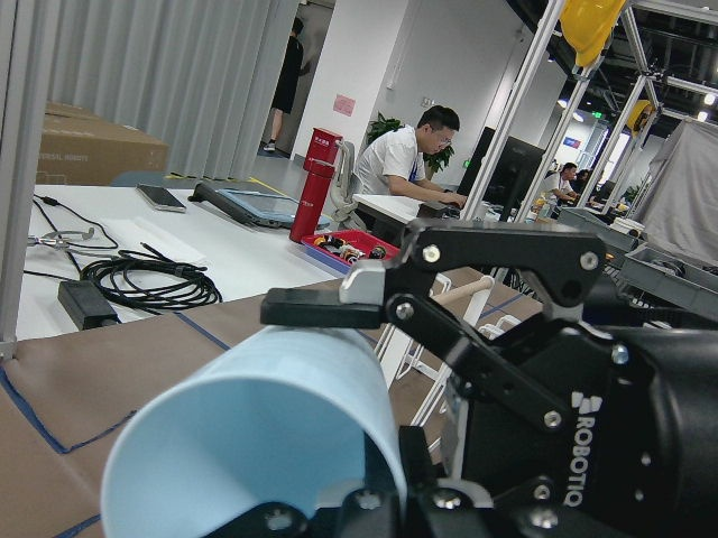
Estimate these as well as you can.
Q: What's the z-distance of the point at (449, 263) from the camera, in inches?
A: 6.3 in
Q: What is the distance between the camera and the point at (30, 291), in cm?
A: 76.3 cm
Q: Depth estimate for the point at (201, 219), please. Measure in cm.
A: 131.5 cm
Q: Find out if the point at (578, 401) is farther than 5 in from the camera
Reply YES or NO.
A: YES
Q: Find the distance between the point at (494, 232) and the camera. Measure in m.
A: 0.159 m
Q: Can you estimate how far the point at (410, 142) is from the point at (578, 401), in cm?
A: 260.3 cm
